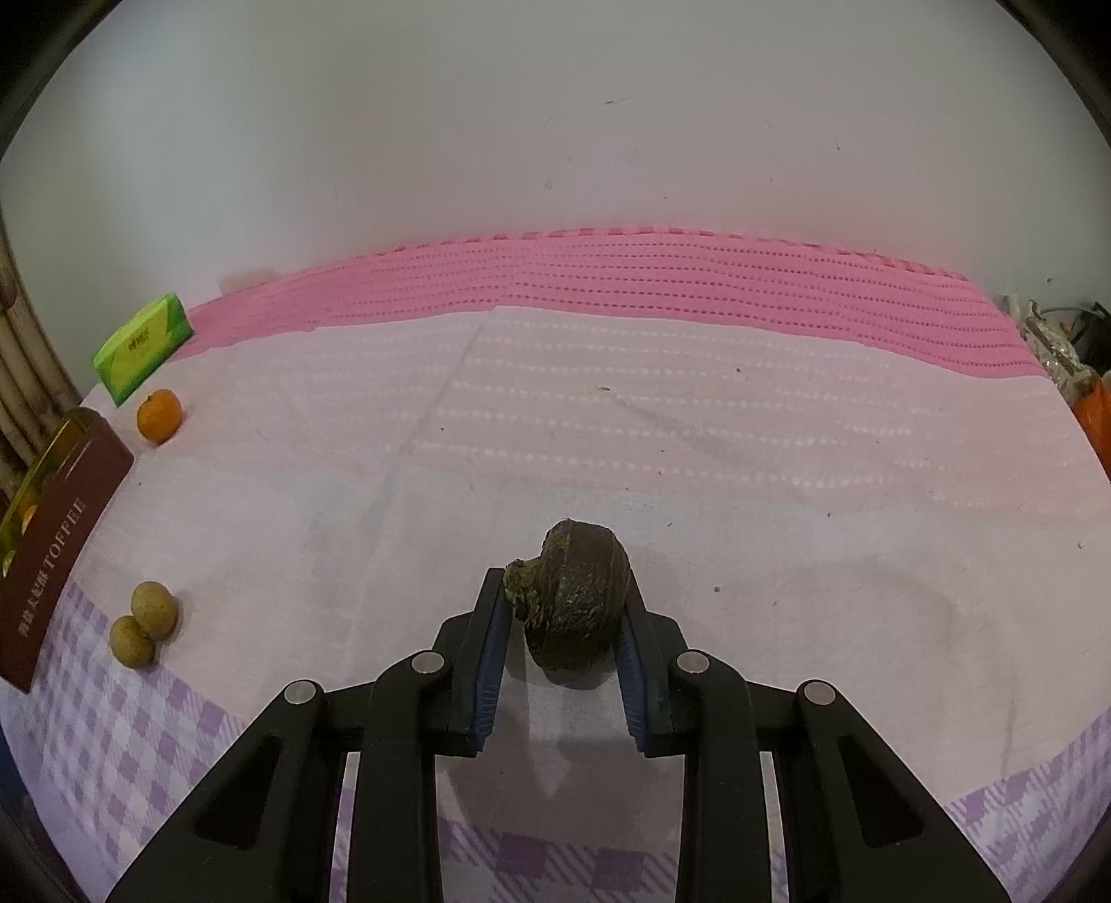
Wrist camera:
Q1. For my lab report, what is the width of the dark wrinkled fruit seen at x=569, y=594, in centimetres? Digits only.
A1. 3.0

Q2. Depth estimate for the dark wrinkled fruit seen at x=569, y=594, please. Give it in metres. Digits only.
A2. 0.095

